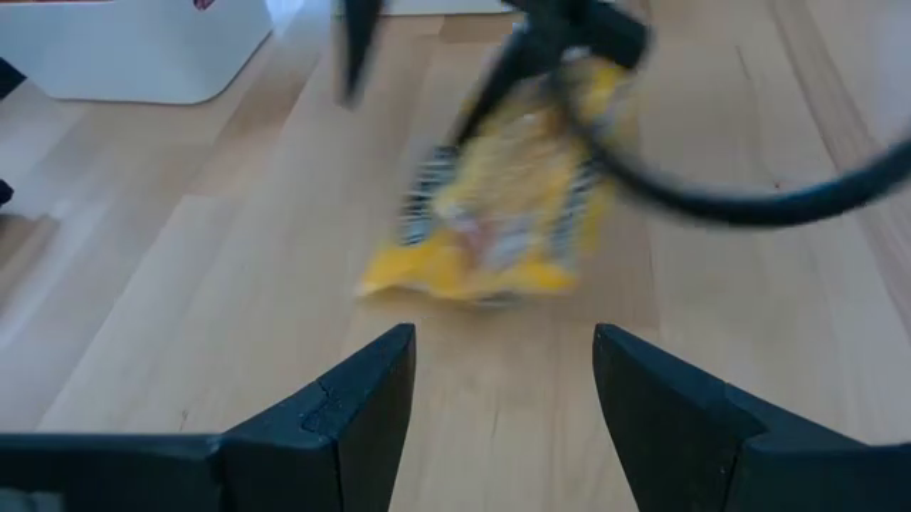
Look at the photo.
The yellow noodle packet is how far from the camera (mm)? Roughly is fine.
216

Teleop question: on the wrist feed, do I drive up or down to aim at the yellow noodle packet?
up

